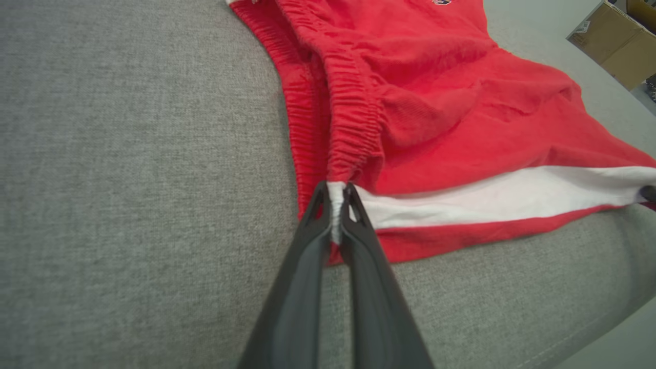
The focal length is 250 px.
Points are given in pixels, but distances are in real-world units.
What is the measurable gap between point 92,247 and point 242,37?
0.428 feet

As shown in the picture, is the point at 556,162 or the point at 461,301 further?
the point at 556,162

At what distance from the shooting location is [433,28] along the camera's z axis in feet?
0.691

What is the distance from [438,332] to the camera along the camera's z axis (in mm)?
105

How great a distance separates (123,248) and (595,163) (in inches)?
11.08

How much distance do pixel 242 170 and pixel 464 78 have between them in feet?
0.574

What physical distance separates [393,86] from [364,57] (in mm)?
24

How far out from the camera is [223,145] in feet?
0.359

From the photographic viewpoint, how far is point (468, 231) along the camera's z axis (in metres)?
0.128

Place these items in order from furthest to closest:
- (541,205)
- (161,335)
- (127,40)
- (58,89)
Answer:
(541,205) → (127,40) → (58,89) → (161,335)

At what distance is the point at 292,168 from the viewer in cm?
11.5

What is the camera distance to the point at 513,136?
169 millimetres

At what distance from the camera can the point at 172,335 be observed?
7.8cm

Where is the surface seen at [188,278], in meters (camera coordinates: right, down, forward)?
(-0.048, 0.035, 0.085)

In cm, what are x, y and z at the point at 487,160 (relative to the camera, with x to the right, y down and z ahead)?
(10.0, -1.0, 15.4)

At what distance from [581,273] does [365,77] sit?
6.95 inches

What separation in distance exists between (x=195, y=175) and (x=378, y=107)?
0.289 feet

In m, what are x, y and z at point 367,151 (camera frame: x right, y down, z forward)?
(0.018, -0.011, 0.113)

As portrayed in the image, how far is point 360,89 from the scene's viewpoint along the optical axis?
11.9 cm

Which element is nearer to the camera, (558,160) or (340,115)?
(340,115)

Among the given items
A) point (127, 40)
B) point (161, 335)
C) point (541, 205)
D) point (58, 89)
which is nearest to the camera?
point (161, 335)

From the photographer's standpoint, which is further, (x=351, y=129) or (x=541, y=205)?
(x=541, y=205)

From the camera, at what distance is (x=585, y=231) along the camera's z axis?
160 millimetres
